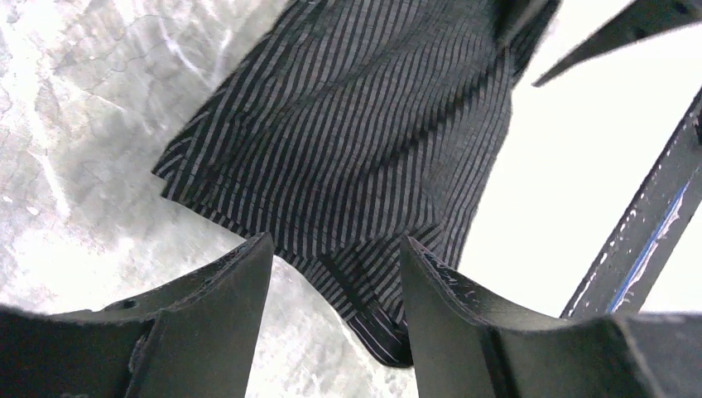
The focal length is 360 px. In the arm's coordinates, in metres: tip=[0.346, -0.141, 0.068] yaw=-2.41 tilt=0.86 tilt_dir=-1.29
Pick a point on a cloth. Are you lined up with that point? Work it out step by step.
Cloth: pixel (332, 153)
Spot straight below the gripper: (298, 222)
Gap right in the picture ≈ 0.019 m
Gap up in the picture ≈ 0.037 m
Picture right, in the arm's axes = (cos(yaw), sin(yaw)) = (cos(-2.41), sin(-2.41)) = (-0.744, -0.668)
Picture up, in the arm's axes = (-sin(yaw), cos(yaw)) = (0.668, -0.744)
Move = gap right * picture right + gap up * picture up = 0.019 * (-0.744, -0.668) + 0.037 * (0.668, -0.744) = (0.011, -0.040) m
New position = tip + move = (0.346, -0.141) + (0.011, -0.040) = (0.357, -0.181) m
Length of the move = sqrt(0.011^2 + (-0.040)^2) = 0.041 m
Lined up (within 0.02 m)? 0.041 >= 0.02, so no
